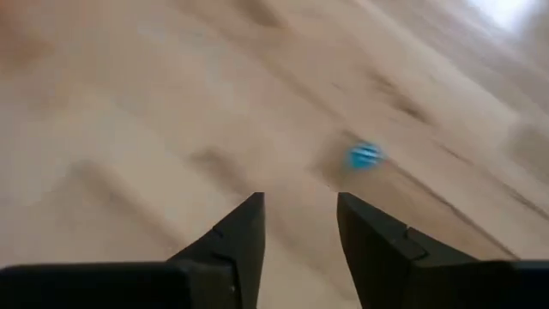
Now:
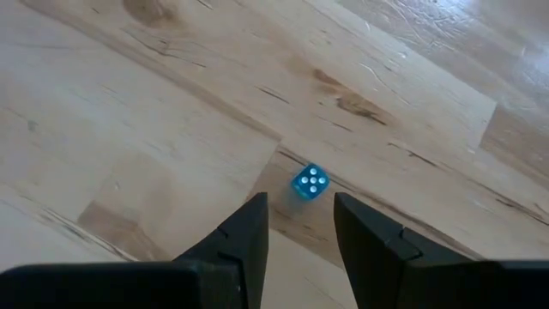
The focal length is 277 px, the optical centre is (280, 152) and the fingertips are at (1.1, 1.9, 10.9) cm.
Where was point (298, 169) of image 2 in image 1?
[355, 144]
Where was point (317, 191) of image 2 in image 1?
[368, 162]
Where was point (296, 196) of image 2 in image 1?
[350, 165]
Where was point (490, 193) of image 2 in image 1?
[506, 190]
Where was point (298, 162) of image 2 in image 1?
[355, 139]
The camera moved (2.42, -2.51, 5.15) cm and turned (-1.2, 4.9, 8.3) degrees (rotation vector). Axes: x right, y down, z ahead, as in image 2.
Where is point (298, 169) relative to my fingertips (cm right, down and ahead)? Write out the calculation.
Same point in image 1: (355, 144)
Lens distortion: small
With the camera's turn undone = (355, 144) rotated by (1.2, -4.9, -8.3) degrees = (328, 130)
Disparity in y = 130 - 169 = -39 px
Pixels from centre = 130 - 152 = -22 px
Depth = (focal length * move down - pixels from centre * move ahead) / disparity = (277 * (-2.51) - (-22) * 5.15) / (-39) = (-695.27 - (-113.3)) / (-39) = -581.97 / (-39) = 14.9 cm
Right of the camera = (x - centre x) * depth / focal length = (298 - 280) * 14.9 / 277 = 1.0 cm
Down from the camera = (y - centre y) * depth / focal length = (169 - 152) * 14.9 / 277 = 0.9 cm
Offset = (right, down, depth) - fingertips = (1.0, 0.9, 14.9) - (1.1, 1.9, 10.9) = (-0.1, -1.0, 4.0) cm
If I closed now, would that point be between the fingertips? no
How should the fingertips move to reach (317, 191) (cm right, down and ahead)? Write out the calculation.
Same point in image 1: (368, 162)
Lens distortion: small
With the camera's turn undone = (368, 162) rotated by (1.2, -4.9, -8.3) degrees = (343, 145)
Disparity in y = 145 - 191 = -46 px
Pixels from centre = 145 - 152 = -7 px
Depth = (focal length * move down - pixels from centre * move ahead) / disparity = (277 * (-2.51) - (-7) * 5.15) / (-46) = (-695.27 - (-36.05)) / (-46) = -659.22 / (-46) = 14.3 cm
Right of the camera = (x - centre x) * depth / focal length = (317 - 280) * 14.3 / 277 = 1.9 cm
Down from the camera = (y - centre y) * depth / focal length = (191 - 152) * 14.3 / 277 = 2.0 cm
Offset = (right, down, depth) - fingertips = (1.9, 2.0, 14.3) - (1.1, 1.9, 10.9) = (0.8, 0.1, 3.4) cm
If I closed now, would that point be between the fingertips? no
